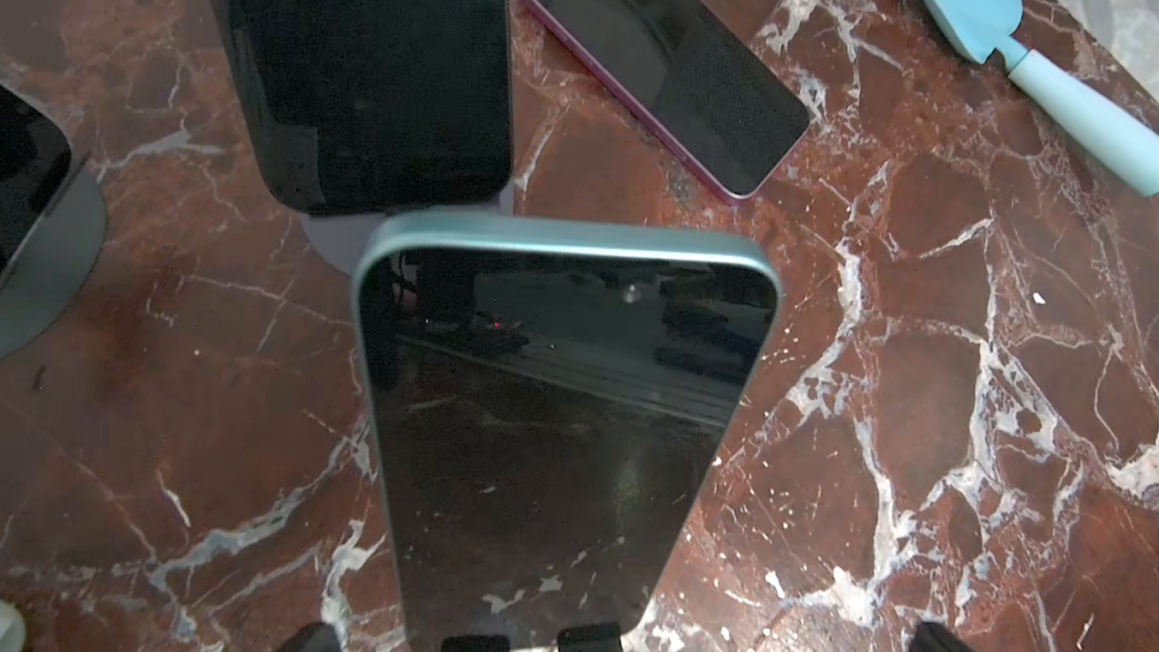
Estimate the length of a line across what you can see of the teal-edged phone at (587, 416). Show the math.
Actual span ~ 7.0 cm
Opposite edges: (377, 446), (742, 394)
Span in pixels = sqrt((742 - 377)**2 + (446 - 394)**2) = 369 px
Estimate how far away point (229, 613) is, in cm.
18.4
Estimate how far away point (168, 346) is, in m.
0.200
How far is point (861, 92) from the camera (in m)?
0.318
